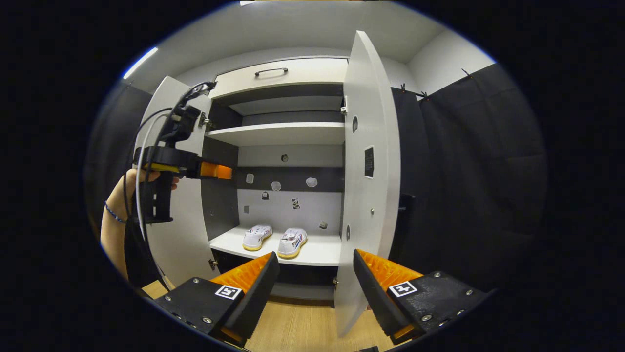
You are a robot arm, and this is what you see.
Pixel 284,192 is how far from the camera? -> 27.2 inches.
Which one is more distant from the lens: pixel 429,132 or pixel 367,71? -> Pixel 429,132.
Which sits closer to the camera, pixel 301,231 or pixel 271,184, in this frame? -> Pixel 301,231.
Distance of pixel 309,169 from the lens? -> 26.8 inches.
Find the distance between pixel 271,184 and pixel 367,71. -> 24.7 inches.
Compute the depth of pixel 245,202 in camera coordinates. -> 27.6 inches.
